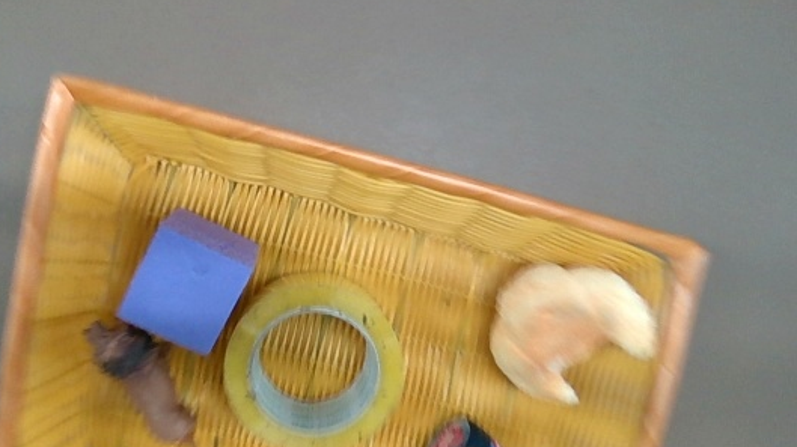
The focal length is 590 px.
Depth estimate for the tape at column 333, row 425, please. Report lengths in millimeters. 379 mm
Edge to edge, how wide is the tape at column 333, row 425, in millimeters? 111 mm
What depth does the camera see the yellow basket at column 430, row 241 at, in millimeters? 397 mm
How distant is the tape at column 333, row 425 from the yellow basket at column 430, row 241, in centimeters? 13.8 cm
